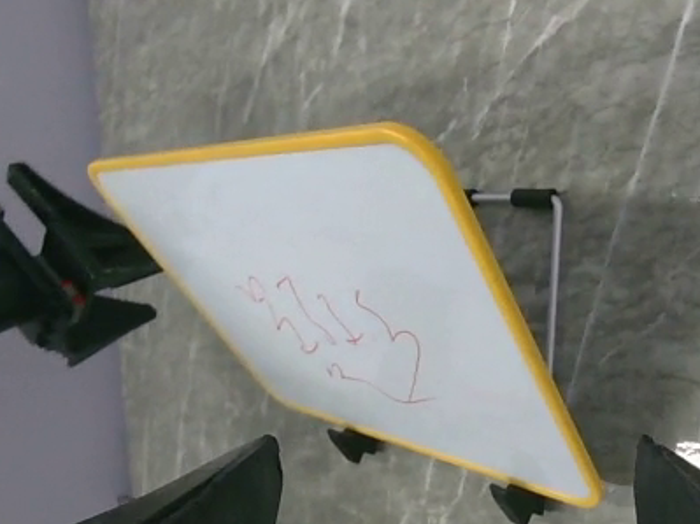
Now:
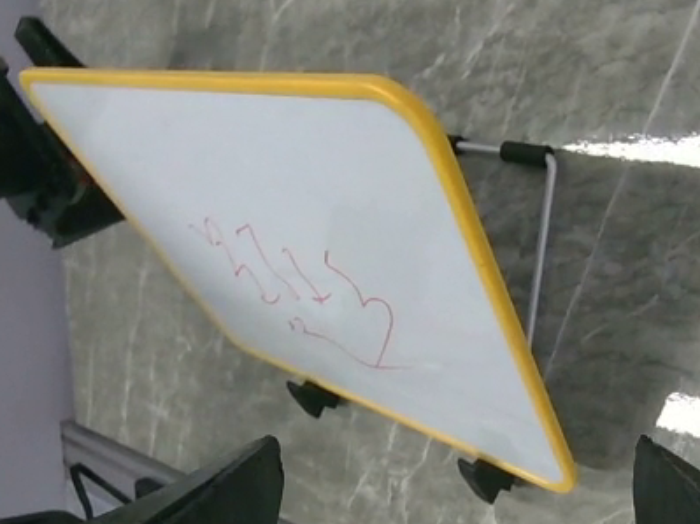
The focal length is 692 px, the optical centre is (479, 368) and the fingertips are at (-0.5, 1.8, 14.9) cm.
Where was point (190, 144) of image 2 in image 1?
[235, 208]
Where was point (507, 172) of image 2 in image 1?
[519, 217]
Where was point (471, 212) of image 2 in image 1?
[479, 234]
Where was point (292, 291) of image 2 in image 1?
[328, 337]
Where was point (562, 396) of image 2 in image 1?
[584, 419]
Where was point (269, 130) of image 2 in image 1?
[302, 184]
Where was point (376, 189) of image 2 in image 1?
[397, 225]
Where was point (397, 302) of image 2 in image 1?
[423, 333]
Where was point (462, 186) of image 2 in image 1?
[471, 215]
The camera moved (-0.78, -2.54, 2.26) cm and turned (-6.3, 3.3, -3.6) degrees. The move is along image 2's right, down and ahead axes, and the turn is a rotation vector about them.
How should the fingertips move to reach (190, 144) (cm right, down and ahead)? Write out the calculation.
Same point in image 1: (235, 208)
Lens distortion: small
Without the rotation = (235, 208) rotated by (6.3, -3.3, 3.6) degrees = (194, 103)
Shift in y = 103 - 144 = -41 px
Pixels from centre = 103 - 368 = -265 px
Depth = (focal length · move down - pixels from centre · move ahead) / shift = (692 · (-2.54) - (-265) · 2.26) / (-41) = (-1757.68 - (-598.9)) / (-41) = -1158.78 / (-41) = 28.3 cm
Right of the camera = (x - centre x) · depth / focal length = (190 - 479) · 28.3 / 692 = -11.8 cm
Down from the camera = (y - centre y) · depth / focal length = (144 - 368) · 28.3 / 692 = -9.2 cm
Offset = (right, down, depth) - fingertips = (-11.8, -9.2, 28.3) - (-0.5, 1.8, 14.9) = (-11.3, -11.0, 13.4) cm
Would closing now pinch that exact spot? no
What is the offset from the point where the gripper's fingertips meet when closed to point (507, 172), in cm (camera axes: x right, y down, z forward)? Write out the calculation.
Same point in image 1: (519, 217)
Lens distortion: small
Without the rotation = (519, 217) rotated by (6.3, -3.3, 3.6) degrees = (492, 137)
Shift in y = 137 - 172 = -35 px
Pixels from centre = 137 - 368 = -231 px
Depth = (focal length · move down - pixels from centre · move ahead) / shift = (692 · (-2.54) - (-231) · 2.26) / (-35) = (-1757.68 - (-522.06)) / (-35) = -1235.62 / (-35) = 35.3 cm
Right of the camera = (x - centre x) · depth / focal length = (507 - 479) · 35.3 / 692 = 1.4 cm
Down from the camera = (y - centre y) · depth / focal length = (172 - 368) · 35.3 / 692 = -10.0 cm
Offset = (right, down, depth) - fingertips = (1.4, -10.0, 35.3) - (-0.5, 1.8, 14.9) = (1.9, -11.8, 20.4) cm
Would closing now pinch that exact spot? no
